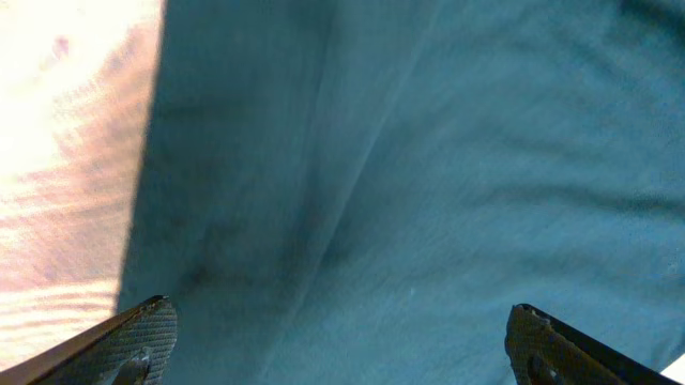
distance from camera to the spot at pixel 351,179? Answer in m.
Roughly 0.190 m.
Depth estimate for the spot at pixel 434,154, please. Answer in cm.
The camera is 19.3 cm from the spot at pixel 434,154.
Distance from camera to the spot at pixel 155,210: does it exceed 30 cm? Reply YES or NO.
NO
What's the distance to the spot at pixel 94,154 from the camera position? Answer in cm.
16.5 cm, roughly.
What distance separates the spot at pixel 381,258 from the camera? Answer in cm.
About 20.7 cm.
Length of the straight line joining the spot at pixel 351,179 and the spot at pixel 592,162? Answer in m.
Looks like 0.150 m.
